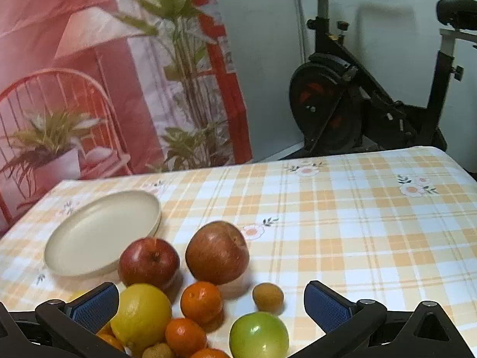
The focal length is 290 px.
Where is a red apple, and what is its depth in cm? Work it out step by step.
Pixel: (151, 261)
Edges: (119, 259), (179, 265)
Span in the image = sqrt((179 - 119)^2 + (265 - 259)^2) = 60 px
Actual span: about 6.3 cm
Distance from the camera = focal length * actual span / span in the image = 290 * 6.3 / 60 = 30.4 cm
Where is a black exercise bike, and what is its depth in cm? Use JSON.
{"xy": [338, 105], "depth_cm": 115.0}
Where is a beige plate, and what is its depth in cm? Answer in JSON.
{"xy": [86, 245], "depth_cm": 41.0}
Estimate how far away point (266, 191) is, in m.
0.422
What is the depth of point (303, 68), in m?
1.216
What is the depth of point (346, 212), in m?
0.335
